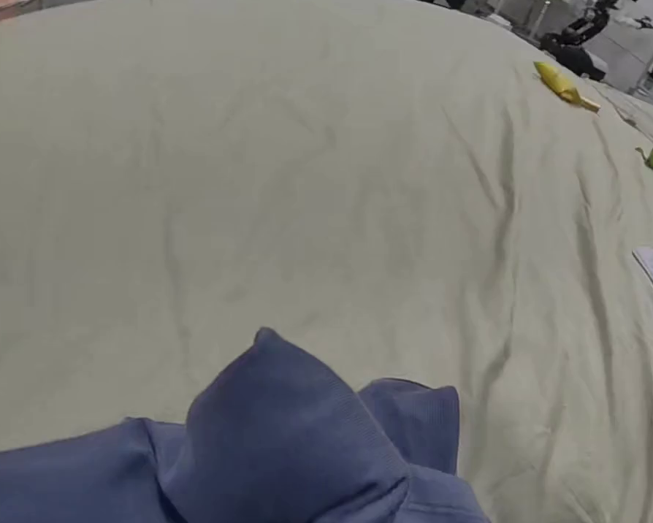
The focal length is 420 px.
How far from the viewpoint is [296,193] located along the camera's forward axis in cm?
30.8

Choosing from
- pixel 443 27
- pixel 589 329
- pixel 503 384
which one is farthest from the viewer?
pixel 443 27

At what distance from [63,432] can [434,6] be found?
1281 mm

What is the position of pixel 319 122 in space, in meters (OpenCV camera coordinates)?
(-0.007, -0.134, 0.388)

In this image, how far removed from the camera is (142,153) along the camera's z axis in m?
0.315

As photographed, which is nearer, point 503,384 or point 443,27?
point 503,384

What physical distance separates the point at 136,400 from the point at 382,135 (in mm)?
320

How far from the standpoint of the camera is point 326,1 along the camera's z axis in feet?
2.609

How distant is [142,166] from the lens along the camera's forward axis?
0.303 m

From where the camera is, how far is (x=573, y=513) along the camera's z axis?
0.588 ft

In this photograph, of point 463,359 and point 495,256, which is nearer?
point 463,359

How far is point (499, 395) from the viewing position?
8.78 inches

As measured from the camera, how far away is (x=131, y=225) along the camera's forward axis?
0.260 meters

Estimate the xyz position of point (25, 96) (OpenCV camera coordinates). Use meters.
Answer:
(-0.332, -0.207, 0.373)

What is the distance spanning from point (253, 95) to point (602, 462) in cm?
43.6

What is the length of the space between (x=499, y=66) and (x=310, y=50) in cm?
38.5

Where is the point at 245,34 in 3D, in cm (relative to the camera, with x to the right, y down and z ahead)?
(-11.4, -33.3, 54.6)

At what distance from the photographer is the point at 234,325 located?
0.224m

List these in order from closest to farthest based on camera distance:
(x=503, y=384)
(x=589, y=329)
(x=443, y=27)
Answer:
(x=503, y=384)
(x=589, y=329)
(x=443, y=27)

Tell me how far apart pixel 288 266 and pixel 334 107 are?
0.746ft

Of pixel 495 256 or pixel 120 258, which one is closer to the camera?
pixel 120 258

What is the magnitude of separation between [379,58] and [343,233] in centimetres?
38.5

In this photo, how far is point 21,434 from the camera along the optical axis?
0.514 ft
